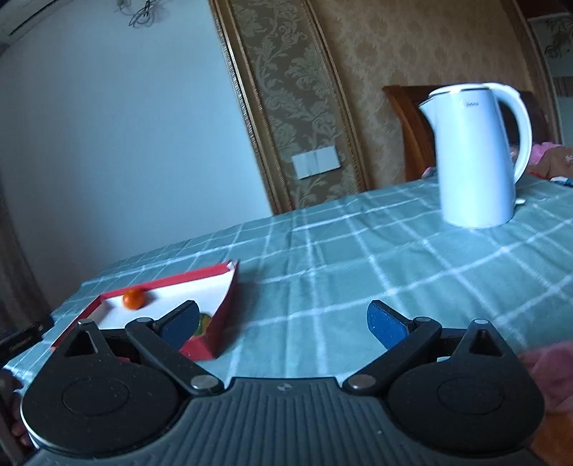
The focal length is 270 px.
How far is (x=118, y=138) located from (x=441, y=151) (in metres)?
1.07

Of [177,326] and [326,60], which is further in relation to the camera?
[326,60]

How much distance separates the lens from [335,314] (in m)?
0.29

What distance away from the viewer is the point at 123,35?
0.74m

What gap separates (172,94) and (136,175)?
34.4cm

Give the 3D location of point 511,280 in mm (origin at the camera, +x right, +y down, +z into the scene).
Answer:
(258, 47, 219)

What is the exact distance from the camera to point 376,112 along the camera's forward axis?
40.75 inches

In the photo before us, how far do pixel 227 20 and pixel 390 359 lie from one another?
113.5 centimetres

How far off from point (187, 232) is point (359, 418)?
1.05 m

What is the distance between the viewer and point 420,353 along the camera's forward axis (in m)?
0.07

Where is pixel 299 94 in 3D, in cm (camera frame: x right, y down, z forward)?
(5.9, -54.1, 90.4)

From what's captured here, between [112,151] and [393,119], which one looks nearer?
[112,151]

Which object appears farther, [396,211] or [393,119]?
[393,119]

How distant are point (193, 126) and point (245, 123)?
0.681 ft

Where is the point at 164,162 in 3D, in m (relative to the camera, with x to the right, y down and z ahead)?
(-0.459, -0.295, 0.929)

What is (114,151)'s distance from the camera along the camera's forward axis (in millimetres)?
874

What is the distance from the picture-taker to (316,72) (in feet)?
2.93

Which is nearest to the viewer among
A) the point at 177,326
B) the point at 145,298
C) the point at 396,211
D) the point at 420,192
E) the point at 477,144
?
the point at 177,326

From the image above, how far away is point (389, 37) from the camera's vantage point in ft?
3.15

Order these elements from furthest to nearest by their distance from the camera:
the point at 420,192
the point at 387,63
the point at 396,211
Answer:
the point at 387,63 → the point at 420,192 → the point at 396,211

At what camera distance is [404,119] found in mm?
966

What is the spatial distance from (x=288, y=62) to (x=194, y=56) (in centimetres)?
37.2

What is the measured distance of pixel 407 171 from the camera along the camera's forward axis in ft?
3.59
